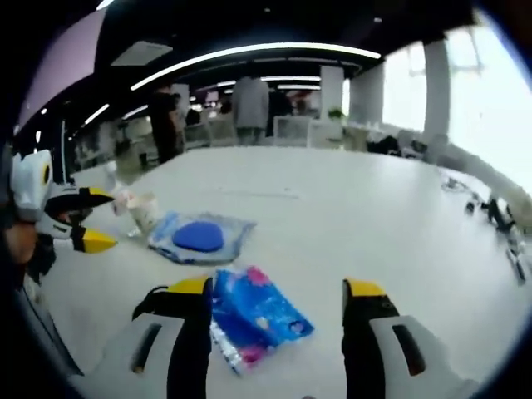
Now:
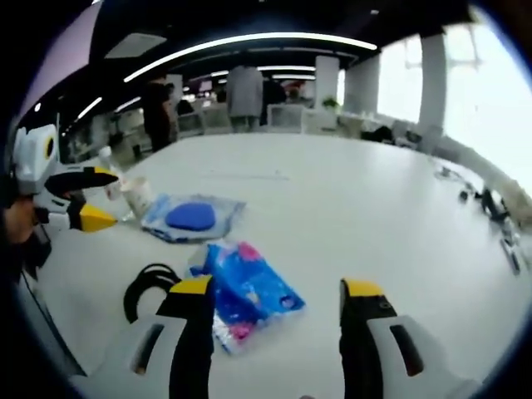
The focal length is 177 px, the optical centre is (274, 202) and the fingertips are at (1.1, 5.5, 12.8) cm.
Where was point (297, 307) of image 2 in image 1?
[306, 332]
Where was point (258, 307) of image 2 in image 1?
[268, 334]
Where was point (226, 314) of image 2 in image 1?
[236, 338]
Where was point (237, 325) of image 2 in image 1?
[247, 349]
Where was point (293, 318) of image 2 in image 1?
[303, 344]
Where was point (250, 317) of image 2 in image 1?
[260, 342]
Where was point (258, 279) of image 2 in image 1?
[267, 304]
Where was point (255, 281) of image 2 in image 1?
[264, 306]
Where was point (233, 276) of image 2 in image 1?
[242, 301]
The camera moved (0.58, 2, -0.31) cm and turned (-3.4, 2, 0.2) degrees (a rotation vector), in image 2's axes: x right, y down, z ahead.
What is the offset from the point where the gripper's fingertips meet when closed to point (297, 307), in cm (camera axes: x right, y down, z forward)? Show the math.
In image 1: (306, 332)
Lens distortion: too large to triangulate
Depth by eye ≈ 17.0 cm
Right of the camera ≈ 2.5 cm
Down from the camera ≈ 11.7 cm
From the fingertips = (right, down, depth) - fingertips = (2.5, 11.7, 17.0) - (1.1, 5.5, 12.8) = (1.4, 6.2, 4.2) cm
Would the fingertips close on that exact spot? no
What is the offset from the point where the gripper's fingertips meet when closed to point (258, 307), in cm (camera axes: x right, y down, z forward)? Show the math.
In image 1: (268, 334)
Lens distortion: too large to triangulate
Depth by eye ≈ 14.8 cm
Right of the camera ≈ -1.6 cm
Down from the camera ≈ 10.2 cm
From the fingertips = (right, down, depth) - fingertips = (-1.6, 10.2, 14.8) - (1.1, 5.5, 12.8) = (-2.7, 4.7, 2.0) cm
Would the fingertips close on that exact spot? no
